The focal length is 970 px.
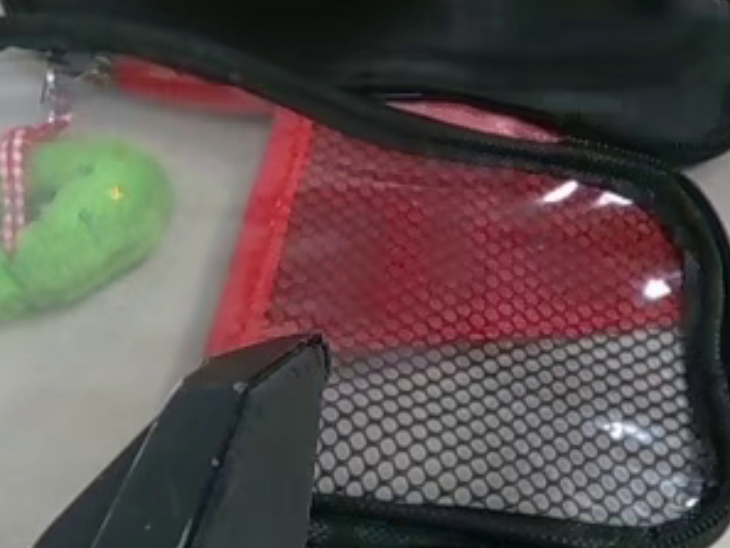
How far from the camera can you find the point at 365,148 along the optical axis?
242 millimetres

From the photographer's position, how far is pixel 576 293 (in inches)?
8.30

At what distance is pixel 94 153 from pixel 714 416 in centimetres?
15.7

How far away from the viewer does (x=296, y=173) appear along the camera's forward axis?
236mm

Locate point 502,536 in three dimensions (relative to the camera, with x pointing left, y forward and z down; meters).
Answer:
(-0.024, 0.169, 0.047)

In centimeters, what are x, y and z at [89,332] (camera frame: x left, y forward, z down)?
(5.9, 22.2, 1.3)

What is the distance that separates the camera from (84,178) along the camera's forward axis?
23.8 cm

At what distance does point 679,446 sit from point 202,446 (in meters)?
0.133

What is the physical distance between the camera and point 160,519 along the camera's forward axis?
2.67 inches

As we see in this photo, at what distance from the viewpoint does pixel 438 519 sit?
17.2cm

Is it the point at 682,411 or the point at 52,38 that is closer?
the point at 682,411

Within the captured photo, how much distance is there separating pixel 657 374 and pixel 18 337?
0.137 meters

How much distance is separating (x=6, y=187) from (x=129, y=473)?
18.0cm

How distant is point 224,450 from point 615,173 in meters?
0.178

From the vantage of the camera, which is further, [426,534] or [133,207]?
[133,207]

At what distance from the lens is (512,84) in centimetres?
26.1

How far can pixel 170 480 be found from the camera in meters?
0.071

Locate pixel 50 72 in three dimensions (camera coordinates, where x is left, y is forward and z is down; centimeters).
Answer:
(8.4, 27.5, -5.4)

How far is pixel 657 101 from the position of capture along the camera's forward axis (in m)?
0.254

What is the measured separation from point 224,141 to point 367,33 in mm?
52

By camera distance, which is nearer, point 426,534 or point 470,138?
point 426,534
